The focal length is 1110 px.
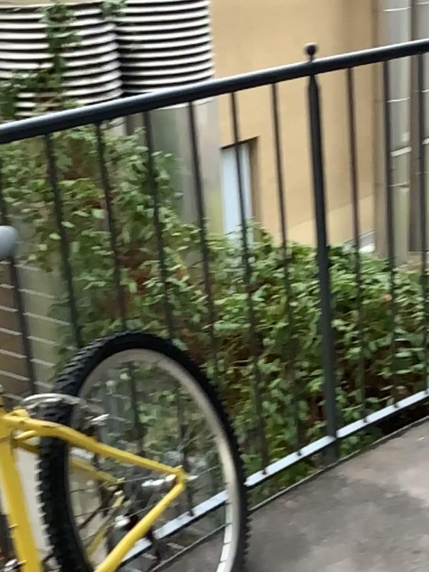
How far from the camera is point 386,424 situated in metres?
2.98

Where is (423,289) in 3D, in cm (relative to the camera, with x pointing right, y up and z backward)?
(58, -1, -305)

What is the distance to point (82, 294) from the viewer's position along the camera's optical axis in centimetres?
225

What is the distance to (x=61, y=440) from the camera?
2042 mm

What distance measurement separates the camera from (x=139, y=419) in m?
2.31

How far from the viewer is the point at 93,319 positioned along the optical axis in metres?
2.27

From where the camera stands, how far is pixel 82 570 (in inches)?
79.4

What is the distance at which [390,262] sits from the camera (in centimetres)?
296

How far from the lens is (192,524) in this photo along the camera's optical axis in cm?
240

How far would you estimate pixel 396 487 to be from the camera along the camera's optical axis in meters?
2.70
